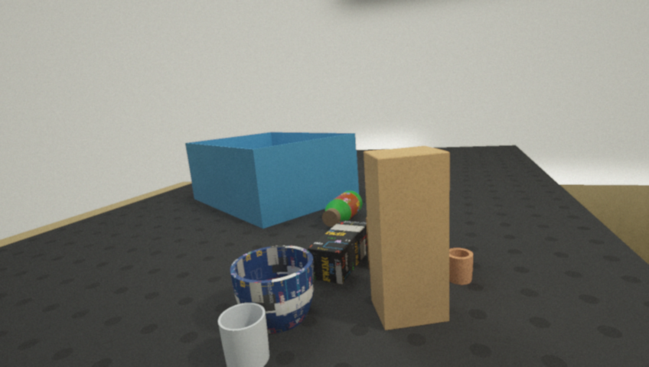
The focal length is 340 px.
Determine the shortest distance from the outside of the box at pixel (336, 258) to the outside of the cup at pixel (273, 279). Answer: 3.8 cm
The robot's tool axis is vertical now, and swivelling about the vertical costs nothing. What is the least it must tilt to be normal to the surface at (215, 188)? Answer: 90°
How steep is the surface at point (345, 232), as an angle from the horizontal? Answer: 0°
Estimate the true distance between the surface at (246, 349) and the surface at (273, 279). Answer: 6.2 cm
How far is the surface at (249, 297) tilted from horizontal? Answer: 87°
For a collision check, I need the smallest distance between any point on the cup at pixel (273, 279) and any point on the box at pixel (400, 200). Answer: 6.1 cm
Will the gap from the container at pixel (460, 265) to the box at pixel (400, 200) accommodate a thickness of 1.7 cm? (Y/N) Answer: Y
